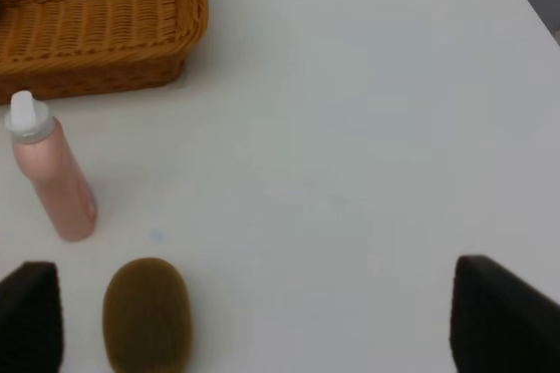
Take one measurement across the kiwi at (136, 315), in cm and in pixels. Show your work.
Real size ≈ 5.4 cm
Edge pixels: (102, 315), (192, 315)
Size in pixels = 192 - 102 = 90 px
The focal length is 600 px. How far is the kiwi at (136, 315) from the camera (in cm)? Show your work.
Distance from the camera = focal length · real size / size in pixels = 600 · 5.4 / 90 = 36.0 cm
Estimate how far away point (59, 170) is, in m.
0.387
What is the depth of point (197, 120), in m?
0.513
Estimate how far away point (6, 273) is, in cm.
43.2
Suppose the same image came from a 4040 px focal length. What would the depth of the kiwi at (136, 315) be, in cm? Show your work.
Distance from the camera = focal length · real size / size in pixels = 4040 · 5.4 / 90 = 242.4 cm
